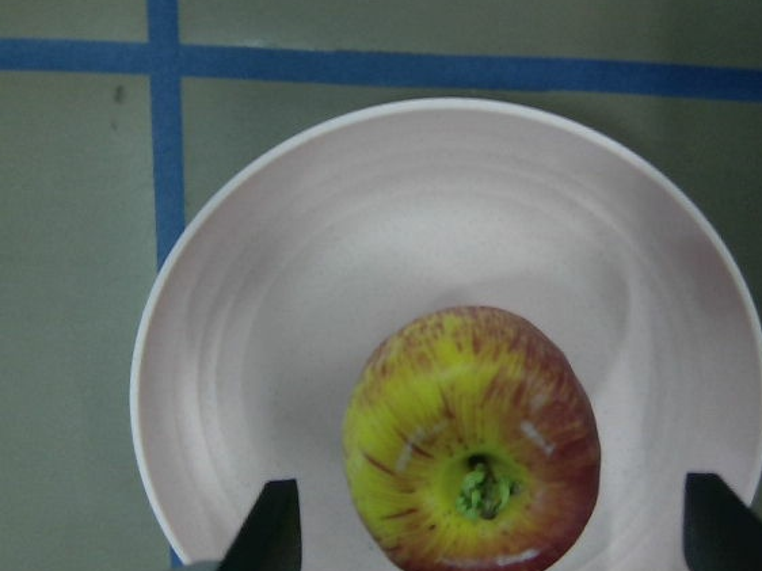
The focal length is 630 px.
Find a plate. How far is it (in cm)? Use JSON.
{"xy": [402, 210], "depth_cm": 20.2}
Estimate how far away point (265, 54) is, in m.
0.200
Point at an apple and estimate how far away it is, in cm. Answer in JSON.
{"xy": [471, 441], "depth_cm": 14.8}
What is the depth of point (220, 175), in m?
0.208
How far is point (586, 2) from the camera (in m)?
0.195
